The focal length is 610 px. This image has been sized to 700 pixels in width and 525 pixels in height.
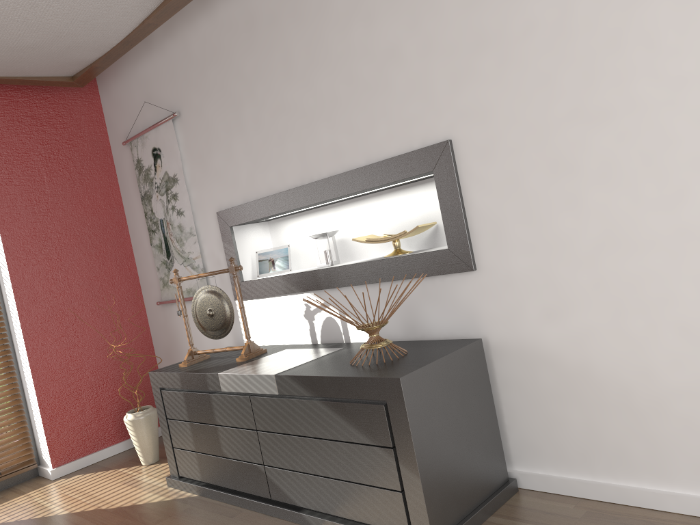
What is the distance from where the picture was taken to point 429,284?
2.50 meters

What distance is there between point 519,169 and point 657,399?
886 millimetres

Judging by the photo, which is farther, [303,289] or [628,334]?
[303,289]

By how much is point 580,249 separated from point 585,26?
0.71 metres

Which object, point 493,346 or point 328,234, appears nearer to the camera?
point 493,346

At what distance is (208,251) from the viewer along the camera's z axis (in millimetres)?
3570

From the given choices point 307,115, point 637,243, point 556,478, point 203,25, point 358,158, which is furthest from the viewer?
point 203,25

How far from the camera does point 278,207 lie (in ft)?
9.99

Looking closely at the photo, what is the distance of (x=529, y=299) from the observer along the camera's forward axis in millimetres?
2205

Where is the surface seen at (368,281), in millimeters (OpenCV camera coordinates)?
(84, 87, 2708)

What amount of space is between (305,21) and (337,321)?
1391 millimetres

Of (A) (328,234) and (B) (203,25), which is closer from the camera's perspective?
(A) (328,234)

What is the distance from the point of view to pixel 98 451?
387cm

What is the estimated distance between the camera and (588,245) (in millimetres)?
2025

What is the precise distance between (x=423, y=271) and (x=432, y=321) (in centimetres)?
22

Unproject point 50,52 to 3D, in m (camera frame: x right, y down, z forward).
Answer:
(-1.57, -1.10, 3.17)

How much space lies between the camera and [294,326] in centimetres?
314

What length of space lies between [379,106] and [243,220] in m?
1.09

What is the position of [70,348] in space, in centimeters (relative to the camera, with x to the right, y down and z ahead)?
(-177, 55, 383)

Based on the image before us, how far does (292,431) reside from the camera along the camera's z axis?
7.80 feet

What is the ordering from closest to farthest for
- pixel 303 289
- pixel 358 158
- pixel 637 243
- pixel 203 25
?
pixel 637 243 → pixel 358 158 → pixel 303 289 → pixel 203 25

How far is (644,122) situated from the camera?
6.05 feet

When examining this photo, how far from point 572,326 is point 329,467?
1.02 meters
